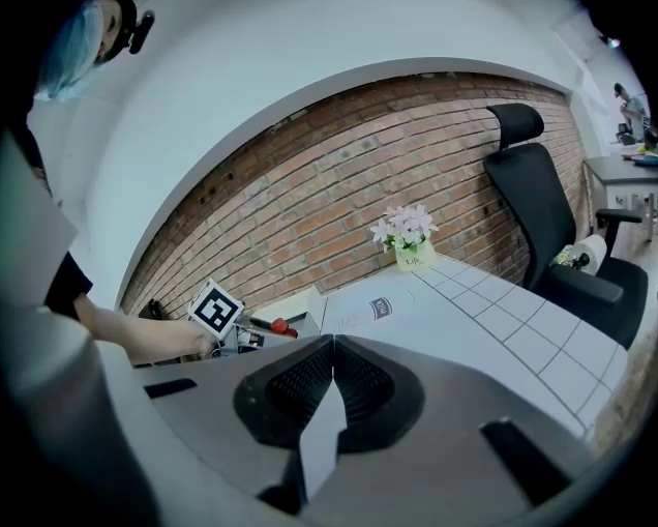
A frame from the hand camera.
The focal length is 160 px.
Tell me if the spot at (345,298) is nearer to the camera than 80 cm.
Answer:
Yes
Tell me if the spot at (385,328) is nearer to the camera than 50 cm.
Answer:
Yes
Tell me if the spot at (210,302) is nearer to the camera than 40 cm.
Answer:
Yes
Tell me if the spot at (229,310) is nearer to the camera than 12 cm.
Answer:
No
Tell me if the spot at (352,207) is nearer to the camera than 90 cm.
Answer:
Yes
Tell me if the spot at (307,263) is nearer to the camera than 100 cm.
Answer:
Yes
